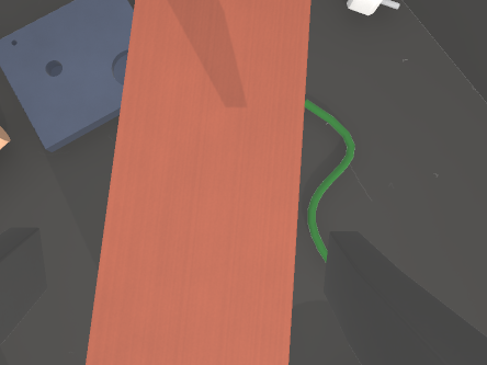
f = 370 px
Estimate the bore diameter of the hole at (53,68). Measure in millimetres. 13 mm
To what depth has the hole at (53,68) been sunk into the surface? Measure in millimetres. 9 mm
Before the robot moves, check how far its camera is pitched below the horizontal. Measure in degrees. 81°
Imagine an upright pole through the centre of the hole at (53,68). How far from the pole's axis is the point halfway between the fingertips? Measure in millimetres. 179 mm
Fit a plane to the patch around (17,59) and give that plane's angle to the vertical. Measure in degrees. 90°
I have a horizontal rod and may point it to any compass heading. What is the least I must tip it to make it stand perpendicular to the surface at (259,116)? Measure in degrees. 90°
